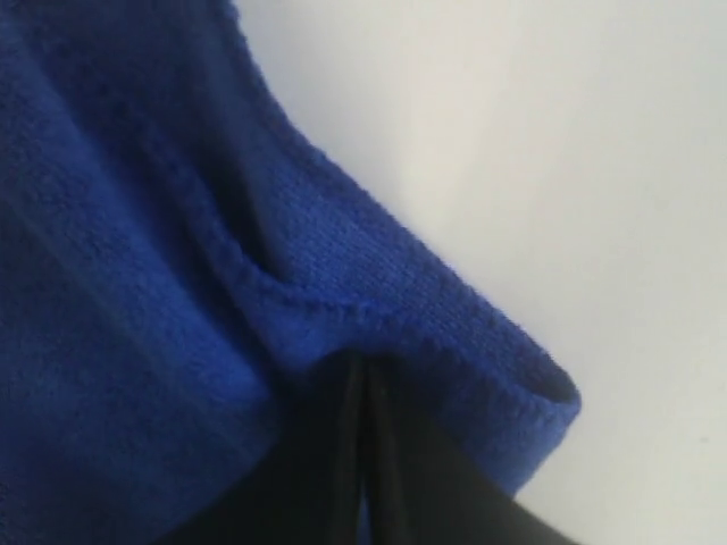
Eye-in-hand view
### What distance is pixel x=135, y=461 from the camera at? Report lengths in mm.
Looks like 119 mm.

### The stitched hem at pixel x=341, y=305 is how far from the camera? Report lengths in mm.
It's roughly 108 mm from the lens.

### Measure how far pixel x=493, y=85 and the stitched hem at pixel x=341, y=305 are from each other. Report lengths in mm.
Around 49 mm, point to point.

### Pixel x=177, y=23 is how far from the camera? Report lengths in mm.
101 mm.

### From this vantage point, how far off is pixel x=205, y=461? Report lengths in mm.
The camera is 119 mm from pixel x=205, y=461.

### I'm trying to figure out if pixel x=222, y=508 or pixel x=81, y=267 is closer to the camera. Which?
Pixel x=222, y=508 is nearer.

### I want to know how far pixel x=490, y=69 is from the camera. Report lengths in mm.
Pixel x=490, y=69 sits about 100 mm away.

